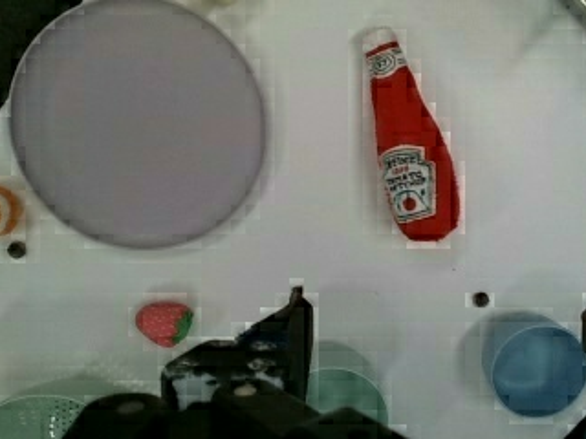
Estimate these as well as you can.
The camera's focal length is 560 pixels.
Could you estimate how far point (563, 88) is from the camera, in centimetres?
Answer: 51.8 centimetres, roughly.
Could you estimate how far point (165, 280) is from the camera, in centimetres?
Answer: 54.7 centimetres, roughly.
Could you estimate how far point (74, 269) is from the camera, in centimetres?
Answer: 55.4 centimetres, roughly.
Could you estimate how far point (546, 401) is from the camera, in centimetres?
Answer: 50.0 centimetres, roughly.
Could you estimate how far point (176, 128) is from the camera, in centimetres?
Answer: 50.8 centimetres, roughly.
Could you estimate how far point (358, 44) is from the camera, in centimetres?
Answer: 51.2 centimetres, roughly.
